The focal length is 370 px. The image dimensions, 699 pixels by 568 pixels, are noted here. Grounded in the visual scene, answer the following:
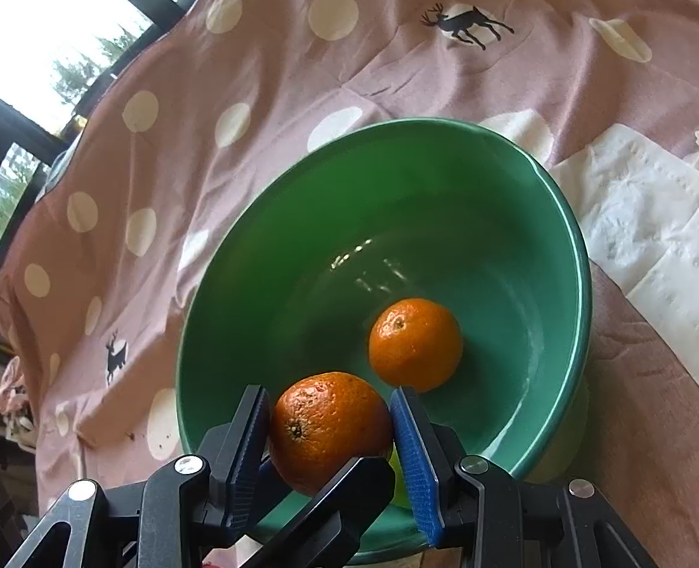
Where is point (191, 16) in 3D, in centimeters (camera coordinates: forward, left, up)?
(44.1, 24.3, 43.2)

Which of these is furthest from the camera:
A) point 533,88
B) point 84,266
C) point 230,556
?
point 84,266

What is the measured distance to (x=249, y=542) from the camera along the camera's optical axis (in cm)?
17.4

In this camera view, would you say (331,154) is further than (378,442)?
Yes

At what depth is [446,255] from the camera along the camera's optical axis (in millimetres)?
212

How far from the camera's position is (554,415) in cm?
8.7

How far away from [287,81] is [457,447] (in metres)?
0.47

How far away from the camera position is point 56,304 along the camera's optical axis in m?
0.56

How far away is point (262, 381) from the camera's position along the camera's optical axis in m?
0.23

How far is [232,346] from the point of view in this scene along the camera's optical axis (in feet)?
0.74

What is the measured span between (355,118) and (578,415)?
0.32 meters

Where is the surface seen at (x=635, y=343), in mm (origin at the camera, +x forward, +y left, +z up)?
(139, -139, -27)

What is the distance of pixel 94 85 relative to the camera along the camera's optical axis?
3.034 feet

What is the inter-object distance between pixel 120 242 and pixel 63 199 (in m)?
0.16

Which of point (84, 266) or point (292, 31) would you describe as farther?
point (84, 266)

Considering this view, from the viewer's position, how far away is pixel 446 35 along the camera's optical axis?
0.32 metres

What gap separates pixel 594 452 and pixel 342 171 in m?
0.20

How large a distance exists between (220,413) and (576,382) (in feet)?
0.59

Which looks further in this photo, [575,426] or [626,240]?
[626,240]

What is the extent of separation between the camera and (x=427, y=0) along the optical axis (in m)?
0.34

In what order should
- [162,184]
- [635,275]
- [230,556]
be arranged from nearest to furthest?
[635,275], [230,556], [162,184]

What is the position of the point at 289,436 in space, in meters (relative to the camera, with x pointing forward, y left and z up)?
(0.104, 0.018, -0.046)

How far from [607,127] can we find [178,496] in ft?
0.99
